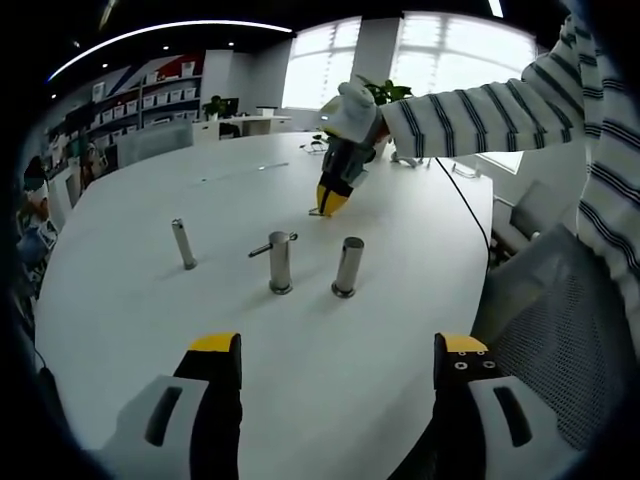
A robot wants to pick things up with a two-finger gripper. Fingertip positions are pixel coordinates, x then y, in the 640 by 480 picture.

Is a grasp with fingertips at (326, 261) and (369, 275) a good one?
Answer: Yes

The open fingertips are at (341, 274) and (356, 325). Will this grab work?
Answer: No

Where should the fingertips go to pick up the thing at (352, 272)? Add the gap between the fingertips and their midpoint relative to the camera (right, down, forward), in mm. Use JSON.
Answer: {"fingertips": [[323, 274], [369, 261]], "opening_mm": 56, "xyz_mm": [15, 23, 210]}

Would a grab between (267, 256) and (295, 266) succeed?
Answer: Yes

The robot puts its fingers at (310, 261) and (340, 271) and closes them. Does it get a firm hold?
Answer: No

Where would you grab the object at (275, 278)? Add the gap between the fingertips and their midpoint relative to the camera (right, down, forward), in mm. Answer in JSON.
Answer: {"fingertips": [[245, 260], [306, 271]], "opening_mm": 61, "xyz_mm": [-55, 21, 196]}

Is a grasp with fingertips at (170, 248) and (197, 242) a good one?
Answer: Yes

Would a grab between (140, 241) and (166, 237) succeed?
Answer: No

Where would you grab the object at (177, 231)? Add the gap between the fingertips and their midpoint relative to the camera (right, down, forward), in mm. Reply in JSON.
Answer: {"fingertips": [[163, 246], [204, 240]], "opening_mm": 55, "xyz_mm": [-172, 0, 200]}

